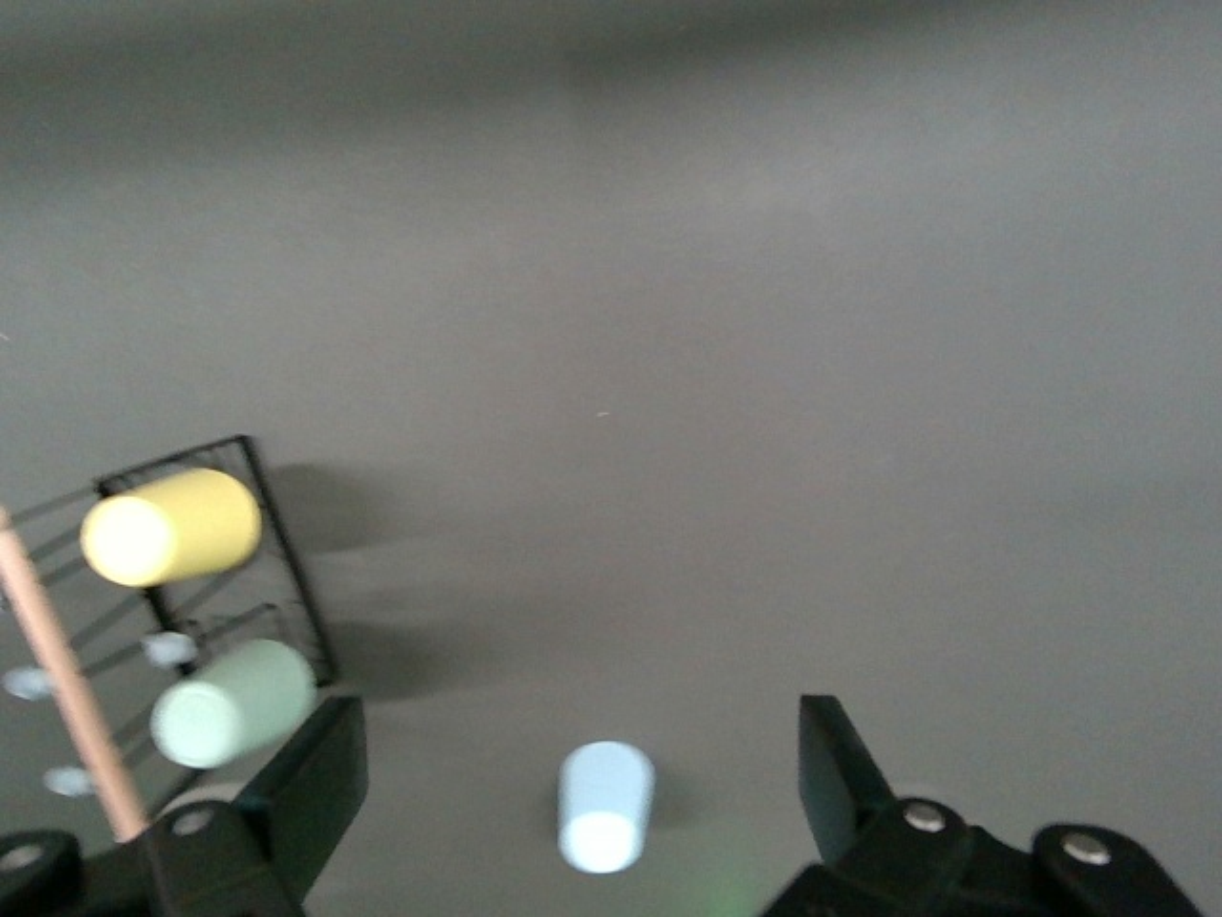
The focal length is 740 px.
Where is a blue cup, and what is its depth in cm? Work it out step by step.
Pixel: (606, 809)
Edges: (607, 742), (607, 874)
Span in pixels = 874 - 742 = 132 px
True span: about 10.4 cm
Depth = focal length * true span / span in pixels = 740 * 10.4 / 132 = 58.3 cm
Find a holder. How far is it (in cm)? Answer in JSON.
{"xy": [270, 505], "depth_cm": 60.7}
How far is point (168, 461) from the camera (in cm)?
59.8
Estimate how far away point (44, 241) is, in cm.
56.1
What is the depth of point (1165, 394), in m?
0.569
